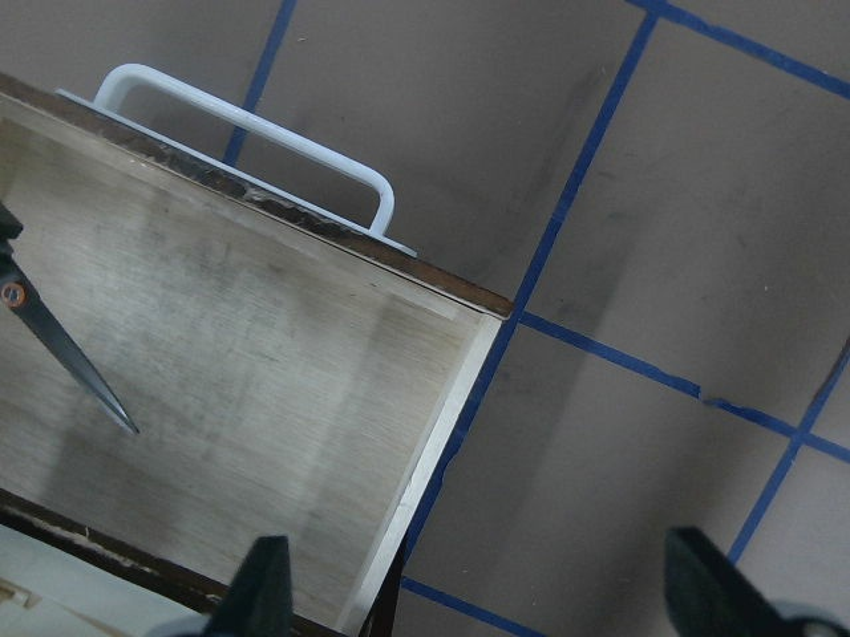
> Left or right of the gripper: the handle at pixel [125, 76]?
It's left for the handle at pixel [125, 76].
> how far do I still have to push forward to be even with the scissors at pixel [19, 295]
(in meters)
0.102 m along the approach axis.
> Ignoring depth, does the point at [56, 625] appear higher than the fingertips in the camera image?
No.
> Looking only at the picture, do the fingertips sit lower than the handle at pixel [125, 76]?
Yes.
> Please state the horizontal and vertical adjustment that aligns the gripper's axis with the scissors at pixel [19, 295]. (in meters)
Move 0.184 m to the left and 0.058 m up.
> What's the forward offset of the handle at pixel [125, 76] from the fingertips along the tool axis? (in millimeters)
175 mm more.
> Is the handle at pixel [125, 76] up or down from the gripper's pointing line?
In the gripper's frame, the vertical direction toward the handle at pixel [125, 76] is up.
